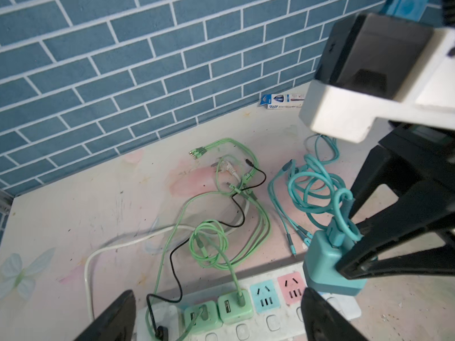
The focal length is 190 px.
Is the teal plug sitting left or right of the fingertips? Tell me briefly.
Hmm, right.
fingertips—the white strip distance? A rough figure will do. Tell me briefly.
roughly 21 cm
What's the distance between the gripper's fingertips and the blue socket at pixel (262,293)? A rough figure will do. Answer in a sentence.
It's 21 cm.
I need to line up with the pink socket at pixel (291,288). How far sideways? A rough figure will do. Tell me briefly.
Approximately 11 cm right.
Give the along-axis distance from the fingertip plane to the pink socket at pixel (291,288). A rough figure will do. Tell me briefly.
Approximately 12 cm.
